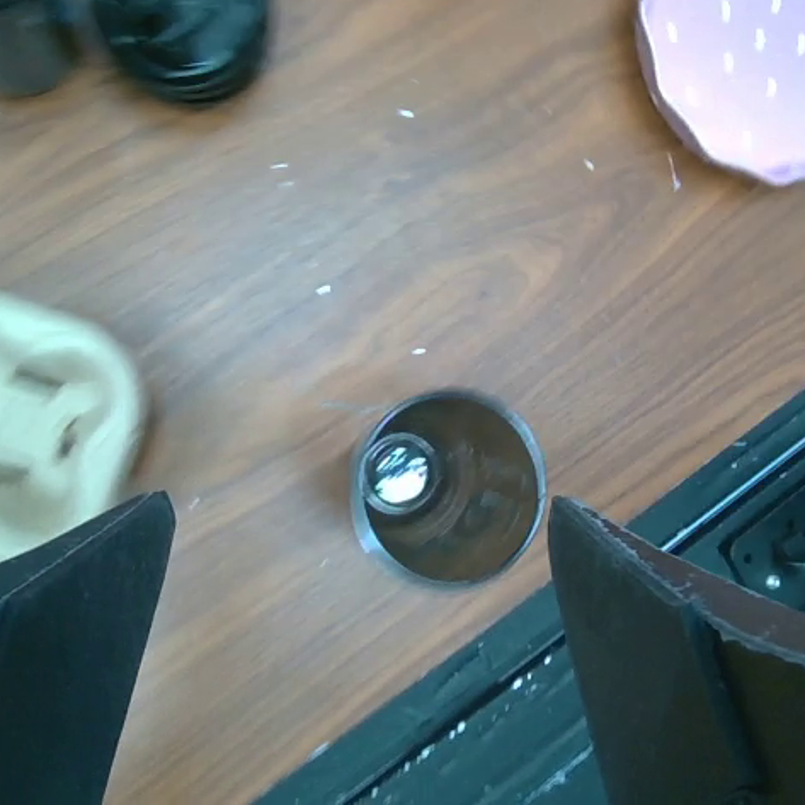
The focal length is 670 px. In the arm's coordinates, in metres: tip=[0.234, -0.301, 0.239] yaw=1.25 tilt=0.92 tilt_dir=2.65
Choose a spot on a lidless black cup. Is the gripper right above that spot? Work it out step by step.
Lidless black cup: pixel (11, 39)
Where the gripper would land: (285, 468)
Error right in the picture ≈ -0.124 m
Error up in the picture ≈ 0.185 m
Picture right, in the arm's axes = (cos(yaw), sin(yaw)) = (cos(1.25), sin(1.25)) = (0.315, 0.949)
Picture up, in the arm's axes = (-sin(yaw), cos(yaw)) = (-0.949, 0.315)
Move = error right × picture right + error up × picture up = -0.124 × (0.315, 0.949) + 0.185 × (-0.949, 0.315) = (-0.215, -0.059) m
New position = tip + move = (0.234, -0.301) + (-0.215, -0.059) = (0.019, -0.360) m
Length of the move = √((-0.215)² + (-0.059)²) = 0.223 m
Lined up (within 0.02 m)? 0.223 ≥ 0.02, so no
